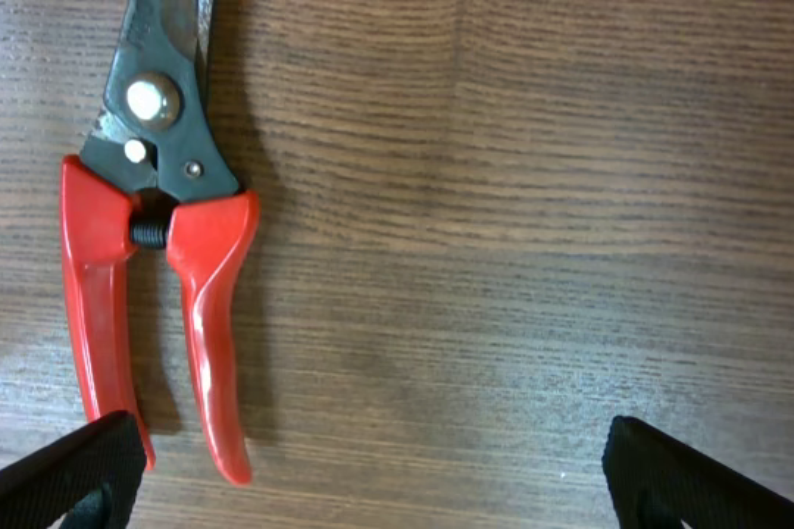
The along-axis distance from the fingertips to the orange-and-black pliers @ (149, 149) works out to 4.8 centimetres.
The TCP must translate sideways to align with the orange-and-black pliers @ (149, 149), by 5.7 centimetres left.
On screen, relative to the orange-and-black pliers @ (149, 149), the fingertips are lower.
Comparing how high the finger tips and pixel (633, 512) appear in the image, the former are higher.
